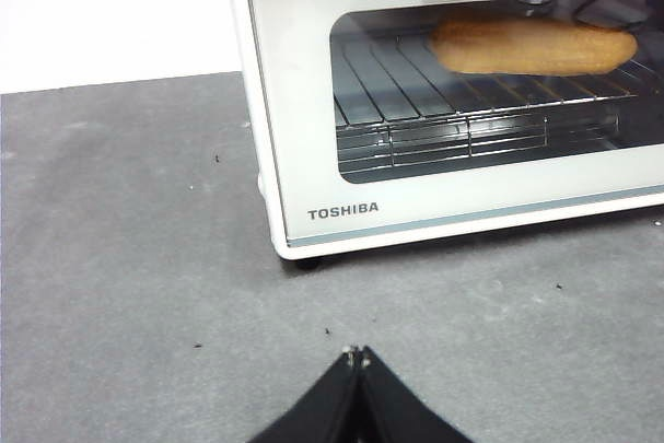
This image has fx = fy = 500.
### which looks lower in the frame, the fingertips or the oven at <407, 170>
The fingertips.

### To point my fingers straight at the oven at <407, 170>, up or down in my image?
Up.

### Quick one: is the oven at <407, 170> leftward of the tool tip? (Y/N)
N.

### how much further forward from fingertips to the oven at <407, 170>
17.3 cm.

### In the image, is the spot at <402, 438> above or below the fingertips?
Below.

